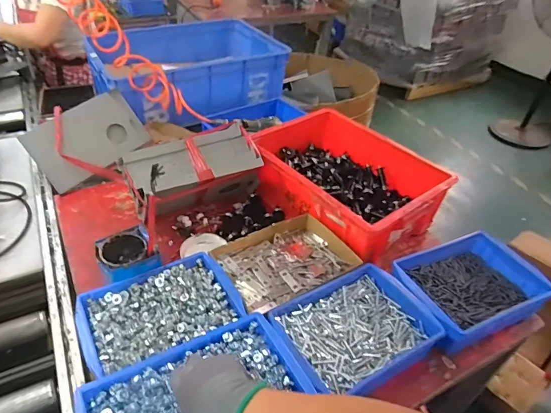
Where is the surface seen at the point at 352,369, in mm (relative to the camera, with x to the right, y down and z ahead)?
(118, 254, 629)

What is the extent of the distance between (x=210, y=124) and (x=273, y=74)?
0.35 metres

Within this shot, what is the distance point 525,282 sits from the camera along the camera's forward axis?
808 millimetres

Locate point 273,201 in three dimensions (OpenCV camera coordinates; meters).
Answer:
(-0.006, -0.012, 0.962)

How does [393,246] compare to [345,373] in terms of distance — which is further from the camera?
[393,246]

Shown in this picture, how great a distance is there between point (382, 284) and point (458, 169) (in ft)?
6.85

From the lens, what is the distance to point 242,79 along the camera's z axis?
50.59 inches

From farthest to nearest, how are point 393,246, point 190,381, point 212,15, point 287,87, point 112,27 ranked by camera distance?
point 212,15 > point 287,87 > point 112,27 > point 393,246 > point 190,381

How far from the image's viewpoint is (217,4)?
7.123 ft

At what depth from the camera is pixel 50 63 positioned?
1.55 metres

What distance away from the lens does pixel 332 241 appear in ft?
2.76

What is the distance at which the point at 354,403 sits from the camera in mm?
425

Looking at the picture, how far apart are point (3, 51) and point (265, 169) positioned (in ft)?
4.03

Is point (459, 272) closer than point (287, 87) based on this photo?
Yes

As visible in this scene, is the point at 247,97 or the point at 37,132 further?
the point at 247,97

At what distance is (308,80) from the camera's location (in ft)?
5.92

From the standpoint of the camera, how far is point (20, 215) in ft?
2.93

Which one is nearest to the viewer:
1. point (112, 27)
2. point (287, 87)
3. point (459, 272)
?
point (459, 272)

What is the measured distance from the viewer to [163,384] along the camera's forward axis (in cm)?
54.9

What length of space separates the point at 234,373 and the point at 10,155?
38.87 inches

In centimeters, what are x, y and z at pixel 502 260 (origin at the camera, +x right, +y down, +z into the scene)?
(45.6, 10.9, 84.0)

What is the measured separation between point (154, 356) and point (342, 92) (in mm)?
1740

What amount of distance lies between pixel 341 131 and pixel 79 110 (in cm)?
69.0
